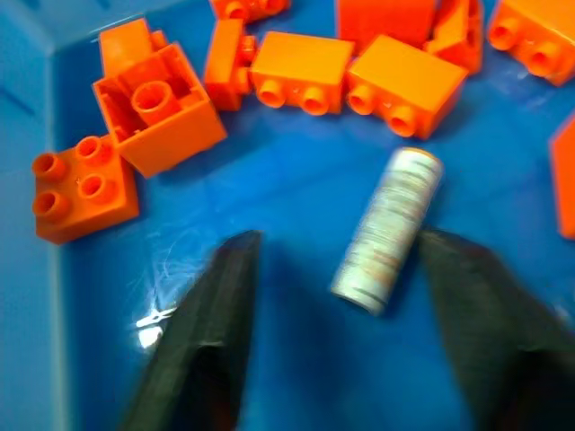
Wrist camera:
### Estimate how far pixel (22, 15) lies from pixel (119, 15) in the physical scene.
about 3.7 cm

### please estimate depth for pixel (123, 190)
about 11.3 cm

### Can you measure pixel (377, 345) to the battery at (386, 230)?
about 3.1 cm

